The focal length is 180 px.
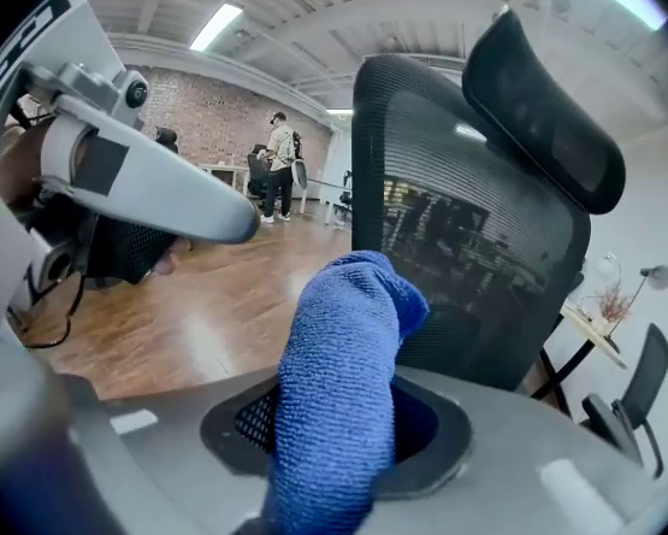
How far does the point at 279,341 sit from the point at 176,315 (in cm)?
67.5

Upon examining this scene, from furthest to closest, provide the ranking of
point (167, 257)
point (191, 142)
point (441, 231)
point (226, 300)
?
point (191, 142), point (226, 300), point (441, 231), point (167, 257)

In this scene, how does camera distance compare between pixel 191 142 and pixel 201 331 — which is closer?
pixel 201 331

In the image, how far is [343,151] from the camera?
14.850ft

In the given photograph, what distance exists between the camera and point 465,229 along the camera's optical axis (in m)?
0.172

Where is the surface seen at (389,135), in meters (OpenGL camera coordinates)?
(0.053, 0.127, -0.150)

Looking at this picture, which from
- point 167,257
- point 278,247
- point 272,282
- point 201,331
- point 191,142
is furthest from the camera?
point 191,142

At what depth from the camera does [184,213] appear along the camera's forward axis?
0.062 metres

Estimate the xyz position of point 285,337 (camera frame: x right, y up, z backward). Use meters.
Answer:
(-0.281, -0.409, -0.996)

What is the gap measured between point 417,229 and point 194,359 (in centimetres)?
106.0

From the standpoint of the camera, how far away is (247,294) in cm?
123.3

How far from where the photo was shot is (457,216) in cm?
16.9

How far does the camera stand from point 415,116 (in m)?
0.144

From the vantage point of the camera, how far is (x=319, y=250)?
7.425 ft

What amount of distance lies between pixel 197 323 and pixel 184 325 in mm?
80

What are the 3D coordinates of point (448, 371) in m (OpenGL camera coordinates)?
(0.174, -0.157, -0.224)

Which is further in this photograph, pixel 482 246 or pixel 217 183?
pixel 482 246

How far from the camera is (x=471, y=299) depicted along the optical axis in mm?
193

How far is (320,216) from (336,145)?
2.298 meters

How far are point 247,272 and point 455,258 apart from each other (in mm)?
1556

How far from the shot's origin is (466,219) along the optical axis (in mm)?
170

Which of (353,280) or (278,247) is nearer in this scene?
(353,280)

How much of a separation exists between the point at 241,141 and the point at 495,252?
14.316 ft
